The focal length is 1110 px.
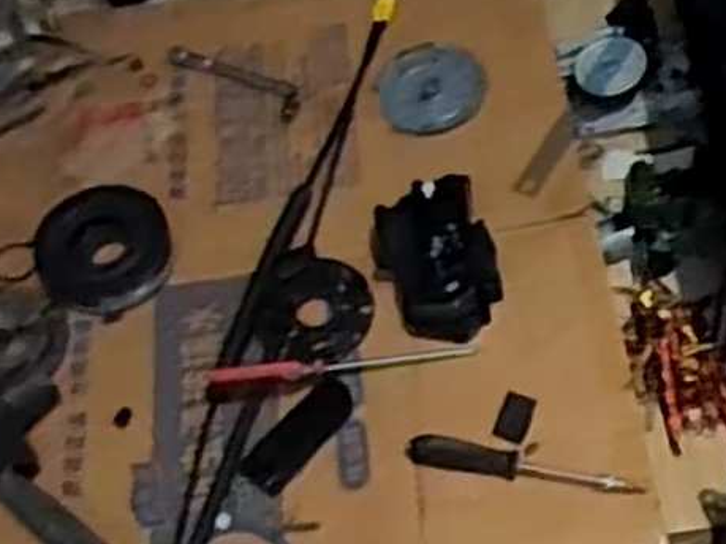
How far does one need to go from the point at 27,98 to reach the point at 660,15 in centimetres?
61.5

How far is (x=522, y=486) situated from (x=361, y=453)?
0.126 m

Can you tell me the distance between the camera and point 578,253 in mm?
896

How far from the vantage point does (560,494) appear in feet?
2.630

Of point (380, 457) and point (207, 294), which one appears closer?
point (380, 457)

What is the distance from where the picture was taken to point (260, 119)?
3.508 ft

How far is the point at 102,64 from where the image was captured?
45.16 inches

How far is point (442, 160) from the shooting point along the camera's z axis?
1001 millimetres

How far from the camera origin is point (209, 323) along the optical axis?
958 mm

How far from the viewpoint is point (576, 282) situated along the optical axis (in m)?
0.883

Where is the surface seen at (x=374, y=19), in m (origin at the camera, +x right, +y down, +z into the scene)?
(0.016, -0.247, 1.106)

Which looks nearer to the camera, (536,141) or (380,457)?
(380,457)

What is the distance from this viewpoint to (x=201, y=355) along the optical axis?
3.092ft

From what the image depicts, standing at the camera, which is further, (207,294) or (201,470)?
(207,294)

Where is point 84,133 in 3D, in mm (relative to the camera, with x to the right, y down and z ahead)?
(-257, -131, 1116)

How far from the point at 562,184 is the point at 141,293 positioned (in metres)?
0.372

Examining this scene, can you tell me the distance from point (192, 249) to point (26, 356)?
161 mm

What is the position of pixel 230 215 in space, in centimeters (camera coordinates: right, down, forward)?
(-11.3, -4.9, 102.1)

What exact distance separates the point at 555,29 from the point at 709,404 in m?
0.429

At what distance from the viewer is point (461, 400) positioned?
85.8cm

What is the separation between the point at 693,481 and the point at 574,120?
35.9 cm
